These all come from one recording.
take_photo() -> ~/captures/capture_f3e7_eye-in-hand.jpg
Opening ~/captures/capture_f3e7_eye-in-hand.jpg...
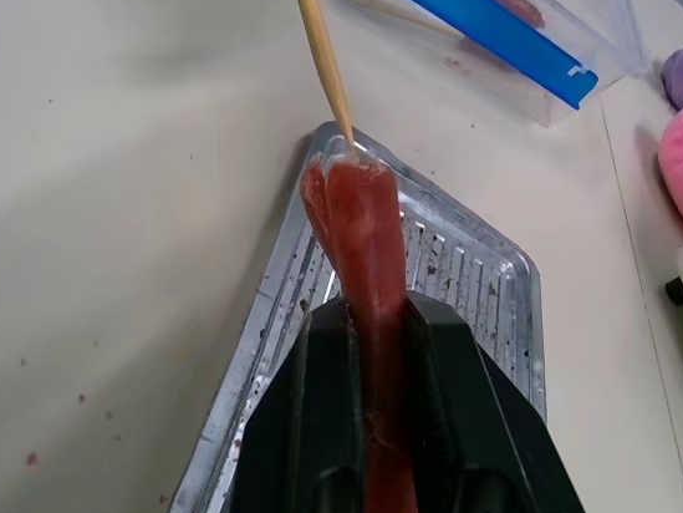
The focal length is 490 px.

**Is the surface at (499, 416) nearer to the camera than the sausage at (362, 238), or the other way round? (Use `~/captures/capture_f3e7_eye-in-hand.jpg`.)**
surface at (499, 416)

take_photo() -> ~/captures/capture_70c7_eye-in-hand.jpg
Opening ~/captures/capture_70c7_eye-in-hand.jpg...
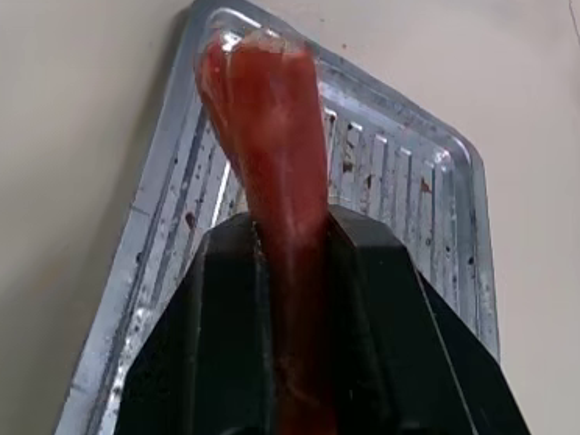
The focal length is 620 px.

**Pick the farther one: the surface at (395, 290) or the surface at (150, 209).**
surface at (150, 209)

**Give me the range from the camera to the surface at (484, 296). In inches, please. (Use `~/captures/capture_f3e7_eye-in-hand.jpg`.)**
9.1

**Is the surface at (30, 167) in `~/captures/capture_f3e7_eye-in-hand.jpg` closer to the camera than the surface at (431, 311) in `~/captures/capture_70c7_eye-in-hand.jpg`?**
No.

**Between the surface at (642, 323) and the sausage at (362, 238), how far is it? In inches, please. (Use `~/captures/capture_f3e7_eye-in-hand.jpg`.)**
11.7

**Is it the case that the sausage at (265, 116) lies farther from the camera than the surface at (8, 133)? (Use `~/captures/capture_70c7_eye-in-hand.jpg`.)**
No.

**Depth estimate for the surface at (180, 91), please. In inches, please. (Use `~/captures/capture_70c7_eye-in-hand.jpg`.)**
7.3

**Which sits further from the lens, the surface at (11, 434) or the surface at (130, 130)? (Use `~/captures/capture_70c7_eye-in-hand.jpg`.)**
surface at (130, 130)

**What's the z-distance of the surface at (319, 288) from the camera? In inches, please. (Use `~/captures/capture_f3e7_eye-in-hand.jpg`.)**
7.0

